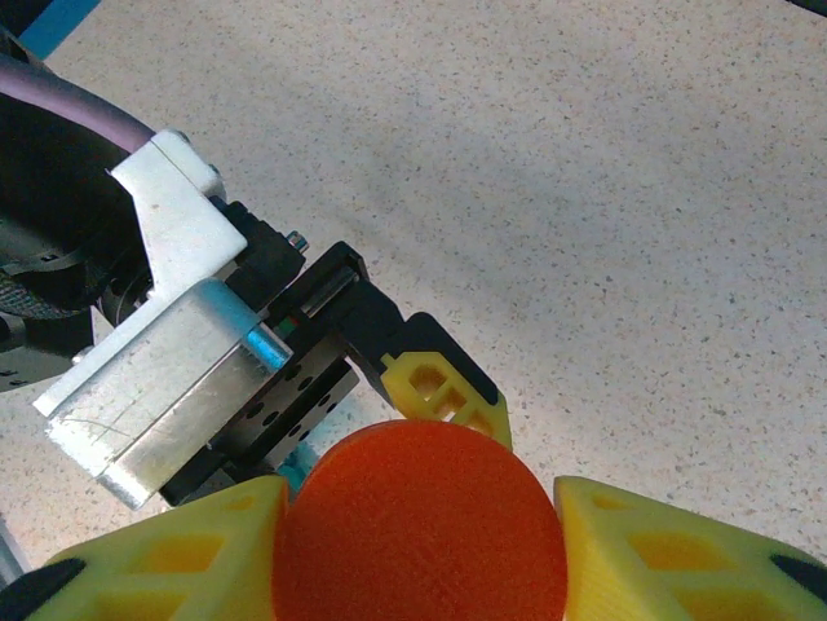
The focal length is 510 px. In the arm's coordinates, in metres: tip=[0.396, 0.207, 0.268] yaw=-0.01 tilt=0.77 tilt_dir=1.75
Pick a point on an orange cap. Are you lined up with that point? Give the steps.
Orange cap: pixel (418, 523)
Spot straight below the gripper: (422, 503)
Error right in the image ≈ 0.002 m
Error up in the image ≈ -0.002 m
Image right, in the arm's axes = (cos(yaw), sin(yaw)) = (cos(-0.01), sin(-0.01)) = (1.000, -0.010)
Image up, in the arm's axes = (-sin(yaw), cos(yaw)) = (0.010, 1.000)
Move = error right × image right + error up × image up = 0.002 × (1.000, -0.010) + (-0.002) × (0.010, 1.000) = (0.002, -0.002) m
New position = tip + move = (0.396, 0.207) + (0.002, -0.002) = (0.398, 0.205) m
Distance to move = √(0.002² + (-0.002)²) = 0.003 m
Lined up (within 0.02 m)? 0.003 < 0.02, so yes
